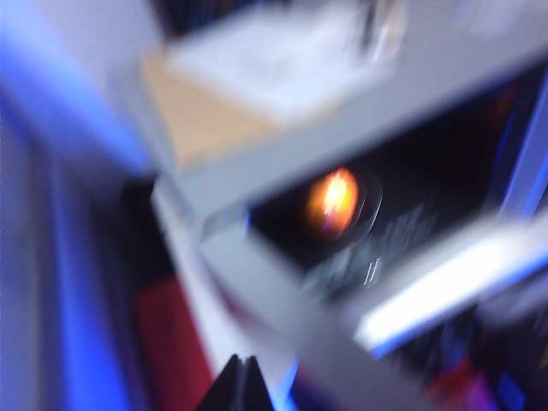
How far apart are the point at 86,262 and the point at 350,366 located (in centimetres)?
55.9

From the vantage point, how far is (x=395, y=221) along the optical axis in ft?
1.66

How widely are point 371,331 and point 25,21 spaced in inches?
28.39

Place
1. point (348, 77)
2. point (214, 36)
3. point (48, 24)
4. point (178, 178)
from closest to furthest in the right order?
point (178, 178)
point (348, 77)
point (214, 36)
point (48, 24)

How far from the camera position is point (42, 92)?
0.72 metres

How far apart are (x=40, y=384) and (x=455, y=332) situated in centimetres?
64.4

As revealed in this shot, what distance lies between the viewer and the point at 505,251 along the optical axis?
51.1 centimetres

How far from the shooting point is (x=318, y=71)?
1.161 ft

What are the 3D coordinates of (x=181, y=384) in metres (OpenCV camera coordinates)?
(-0.154, 0.276, 0.606)

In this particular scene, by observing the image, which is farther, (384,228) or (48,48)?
(48,48)

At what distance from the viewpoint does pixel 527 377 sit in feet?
1.87

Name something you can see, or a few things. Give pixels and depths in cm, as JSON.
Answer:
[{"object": "blurred orange glow", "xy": [331, 201], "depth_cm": 47.8}]

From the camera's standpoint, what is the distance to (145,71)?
40.9 cm

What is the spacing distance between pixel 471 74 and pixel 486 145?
0.14 meters

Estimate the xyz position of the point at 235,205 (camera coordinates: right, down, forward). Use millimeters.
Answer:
(-30, -1, 255)

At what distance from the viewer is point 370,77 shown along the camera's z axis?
1.105 ft

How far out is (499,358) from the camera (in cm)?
62.1

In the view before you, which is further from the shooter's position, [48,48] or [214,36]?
[48,48]
